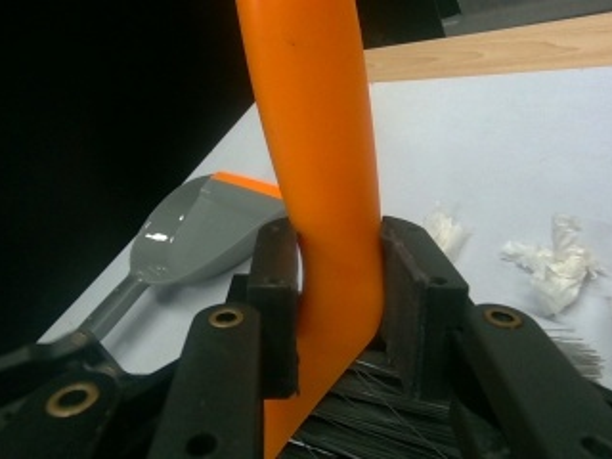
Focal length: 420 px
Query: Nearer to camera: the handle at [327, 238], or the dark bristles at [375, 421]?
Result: The handle is closer.
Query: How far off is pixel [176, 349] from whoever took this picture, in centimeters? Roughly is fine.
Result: It's about 34 centimeters away.
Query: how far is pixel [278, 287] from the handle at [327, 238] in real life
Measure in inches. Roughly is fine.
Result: Close to 1 inch.
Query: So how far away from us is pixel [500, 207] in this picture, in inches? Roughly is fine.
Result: That's 10 inches.
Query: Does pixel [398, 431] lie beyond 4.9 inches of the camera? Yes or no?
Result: Yes.
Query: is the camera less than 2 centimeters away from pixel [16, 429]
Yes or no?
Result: No.
